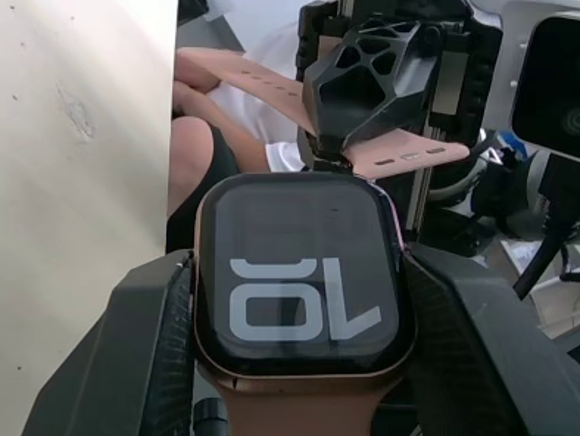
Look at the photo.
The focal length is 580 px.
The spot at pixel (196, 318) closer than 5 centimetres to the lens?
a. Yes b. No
b
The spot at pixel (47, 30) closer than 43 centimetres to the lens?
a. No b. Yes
b
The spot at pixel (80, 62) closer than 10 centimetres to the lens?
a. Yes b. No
b
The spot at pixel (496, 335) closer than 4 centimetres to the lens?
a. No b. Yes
a
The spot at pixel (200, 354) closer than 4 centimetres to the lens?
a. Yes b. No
b
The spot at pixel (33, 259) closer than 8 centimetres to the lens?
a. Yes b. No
b
